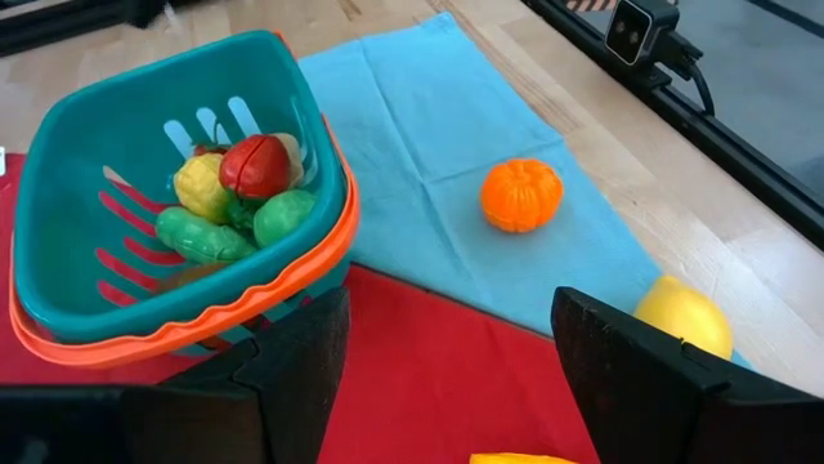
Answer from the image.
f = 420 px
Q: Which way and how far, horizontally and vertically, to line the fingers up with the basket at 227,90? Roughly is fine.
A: Move the gripper 0.16 metres left and 0.05 metres up.
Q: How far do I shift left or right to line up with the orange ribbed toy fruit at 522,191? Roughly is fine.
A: For the orange ribbed toy fruit at 522,191: 0.06 metres right.
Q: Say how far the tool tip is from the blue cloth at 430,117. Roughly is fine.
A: 0.29 metres.
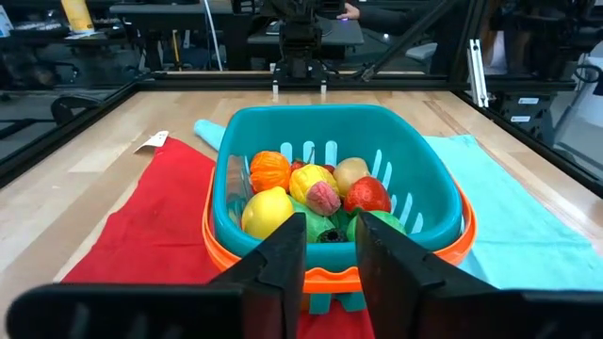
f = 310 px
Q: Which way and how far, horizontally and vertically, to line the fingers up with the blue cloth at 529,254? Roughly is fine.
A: Move the gripper 0.20 metres right and 0.11 metres down.
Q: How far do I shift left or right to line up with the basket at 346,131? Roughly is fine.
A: For the basket at 346,131: 0.04 metres right.
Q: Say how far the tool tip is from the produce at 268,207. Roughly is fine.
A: 0.14 metres.
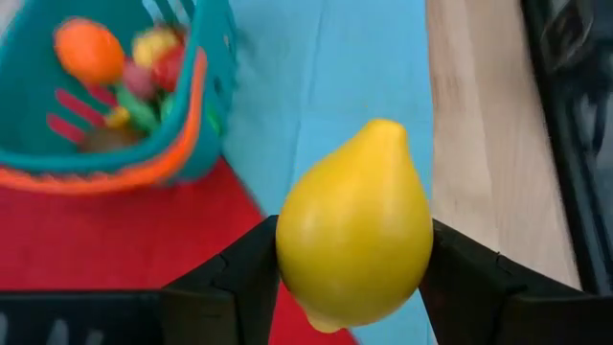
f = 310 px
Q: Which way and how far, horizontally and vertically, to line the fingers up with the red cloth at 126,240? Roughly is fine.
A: Move the gripper 0.17 metres left and 0.09 metres down.
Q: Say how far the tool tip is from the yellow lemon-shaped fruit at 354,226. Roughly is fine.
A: 0.04 metres.
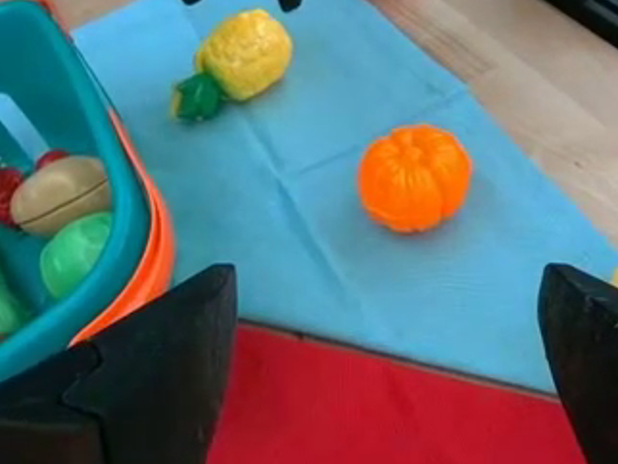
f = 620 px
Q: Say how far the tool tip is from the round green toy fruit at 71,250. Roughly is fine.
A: 0.20 metres.
